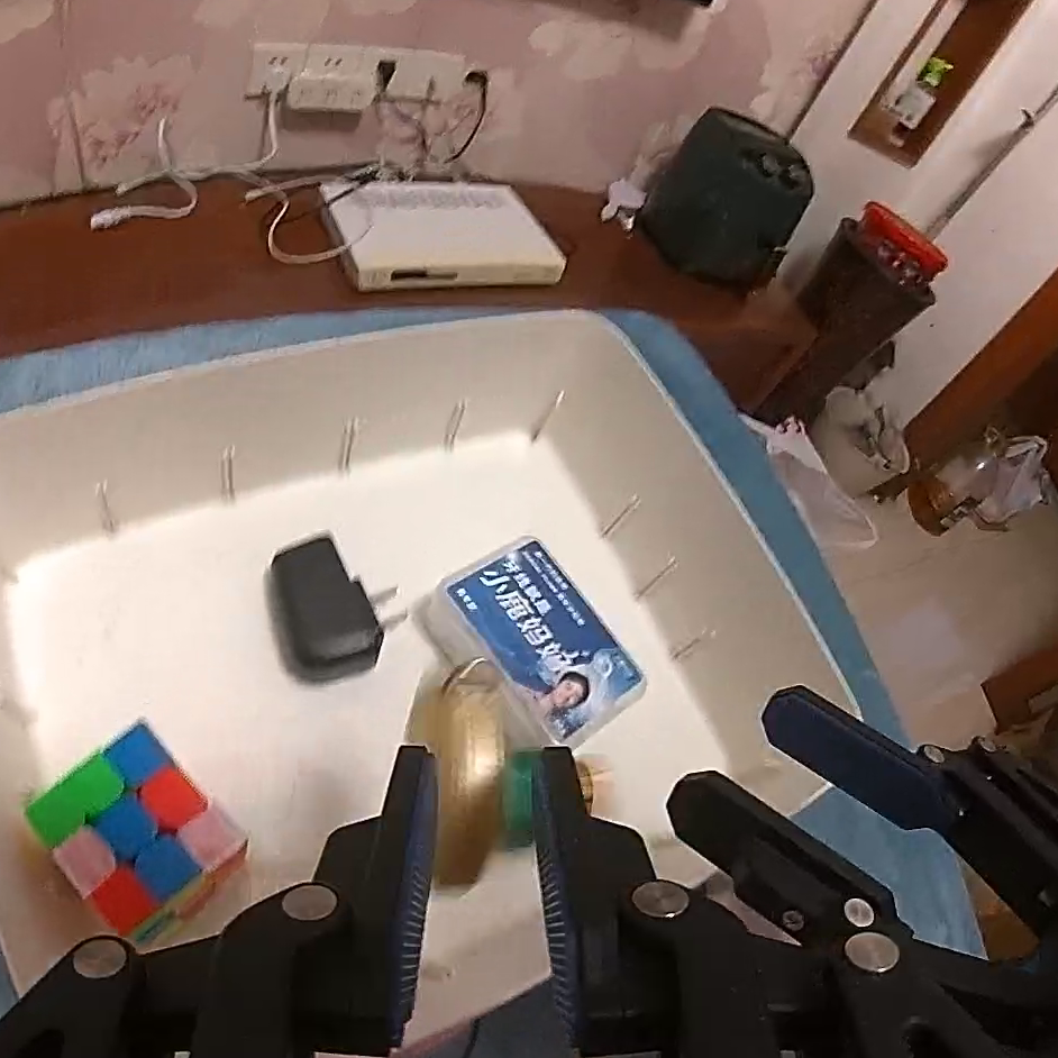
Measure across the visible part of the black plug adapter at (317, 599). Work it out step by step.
True span ≈ 5.7 cm
Edges: (298, 542), (344, 678)
Span in the image = sqrt((344 - 298)^2 + (678 - 542)^2) = 144 px
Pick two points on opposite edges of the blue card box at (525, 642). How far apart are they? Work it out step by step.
True span ≈ 8.5 cm
Edges: (466, 567), (596, 732)
Span in the image = sqrt((596 - 466)^2 + (732 - 567)^2) = 210 px
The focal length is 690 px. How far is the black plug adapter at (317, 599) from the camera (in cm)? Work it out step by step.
Depth = focal length * true span / span in the image = 690 * 5.7 / 144 = 27.3 cm
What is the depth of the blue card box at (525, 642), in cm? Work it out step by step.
Depth = focal length * true span / span in the image = 690 * 8.5 / 210 = 27.9 cm
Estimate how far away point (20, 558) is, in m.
0.245
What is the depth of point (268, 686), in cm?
26.0
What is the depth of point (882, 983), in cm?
5.9
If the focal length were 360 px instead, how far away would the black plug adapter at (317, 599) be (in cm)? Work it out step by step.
Depth = focal length * true span / span in the image = 360 * 5.7 / 144 = 14.2 cm
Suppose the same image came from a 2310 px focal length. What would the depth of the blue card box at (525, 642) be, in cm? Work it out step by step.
Depth = focal length * true span / span in the image = 2310 * 8.5 / 210 = 93.5 cm
